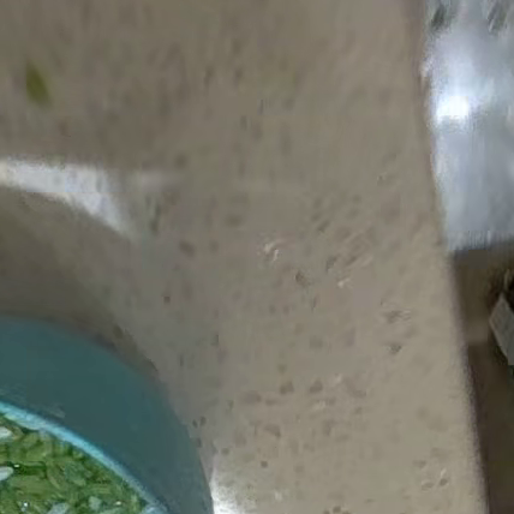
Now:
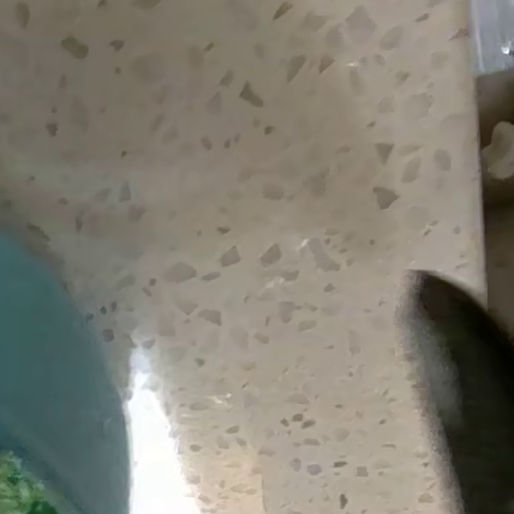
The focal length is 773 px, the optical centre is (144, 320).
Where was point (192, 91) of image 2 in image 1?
[263, 276]
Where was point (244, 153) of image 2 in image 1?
[297, 316]
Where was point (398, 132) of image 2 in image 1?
[402, 305]
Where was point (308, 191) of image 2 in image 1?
[341, 343]
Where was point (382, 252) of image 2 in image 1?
[395, 385]
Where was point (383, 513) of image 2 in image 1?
out of view
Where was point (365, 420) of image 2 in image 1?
[389, 513]
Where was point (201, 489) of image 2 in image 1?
out of view
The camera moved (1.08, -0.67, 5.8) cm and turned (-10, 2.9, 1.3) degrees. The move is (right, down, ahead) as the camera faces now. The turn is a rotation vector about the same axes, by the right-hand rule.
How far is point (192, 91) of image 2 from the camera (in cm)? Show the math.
In image 1: (263, 276)
Lens distortion: small
With the camera's turn undone = (263, 276) rotated by (10, -2.9, -1.3) degrees = (223, 136)
Shift in y = 136 − 91 = 45 px
Pixels from centre = 136 − 320 = -184 px
Depth = (focal length × move down − pixels from centre × move ahead) ÷ shift = (773 × (-0.67) − (-184) × 5.8) ÷ 45 = (-517.91 − (-1067.2)) ÷ 45 = 549.29 ÷ 45 = 12.2 cm
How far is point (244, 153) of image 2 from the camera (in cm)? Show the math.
In image 1: (297, 316)
Lens distortion: small
With the camera's turn undone = (297, 316) rotated by (10, -2.9, -1.3) degrees = (257, 177)
Shift in y = 177 − 153 = 24 px
Pixels from centre = 177 − 320 = -143 px
Depth = (focal length × move down − pixels from centre × move ahead) ÷ shift = (773 × (-0.67) − (-143) × 5.8) ÷ 24 = (-517.91 − (-829.4)) ÷ 24 = 311.49 ÷ 24 = 13.0 cm
